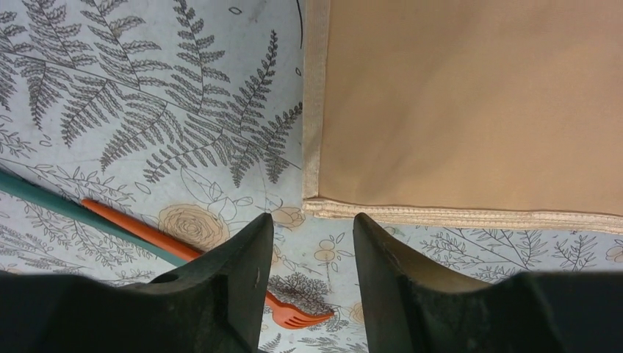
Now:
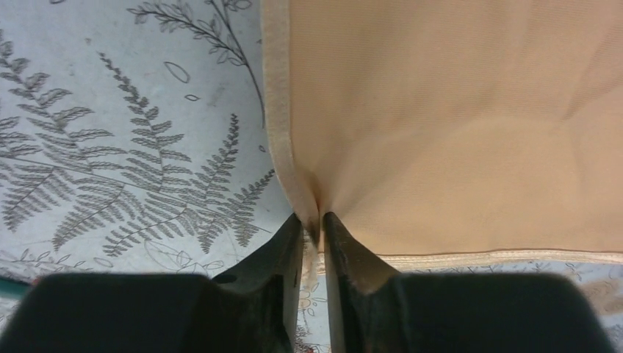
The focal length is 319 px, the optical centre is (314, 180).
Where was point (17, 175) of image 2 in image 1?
[75, 86]
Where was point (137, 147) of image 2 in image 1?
[182, 63]
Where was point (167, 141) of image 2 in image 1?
[209, 58]
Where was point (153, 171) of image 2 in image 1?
[194, 91]
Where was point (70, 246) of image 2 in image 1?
[115, 167]
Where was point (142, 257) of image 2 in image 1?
[178, 185]
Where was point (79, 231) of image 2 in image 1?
[124, 151]
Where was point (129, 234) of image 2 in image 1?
[168, 159]
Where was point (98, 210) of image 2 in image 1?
[141, 130]
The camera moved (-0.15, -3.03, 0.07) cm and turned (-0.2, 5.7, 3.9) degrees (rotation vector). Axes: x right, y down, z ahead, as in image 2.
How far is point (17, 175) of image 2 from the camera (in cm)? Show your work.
Match in image 1: (75, 86)
Lens distortion: small
Corrected for the turn = (75, 86) rotated by (0.2, -5.7, -3.9) degrees = (14, 96)
Parallax in y = 96 - 175 = -79 px
Pixels from centre = 96 - 180 = -84 px
Depth = (focal length × move down - pixels from centre × move ahead) / parallax = (319 × (-3.03) - (-84) × 0.07) / (-79) = (-966.57 - (-5.88)) / (-79) = -960.69 / (-79) = 12.2 cm
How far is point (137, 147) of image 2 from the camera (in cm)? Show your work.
Match in image 1: (182, 63)
Lens distortion: small
Corrected for the turn = (182, 63) rotated by (0.2, -5.7, -3.9) degrees = (135, 67)
Parallax in y = 67 - 147 = -80 px
Pixels from centre = 67 - 180 = -113 px
Depth = (focal length × move down - pixels from centre × move ahead) / parallax = (319 × (-3.03) - (-113) × 0.07) / (-80) = (-966.57 - (-7.91)) / (-80) = -958.66 / (-80) = 12.0 cm
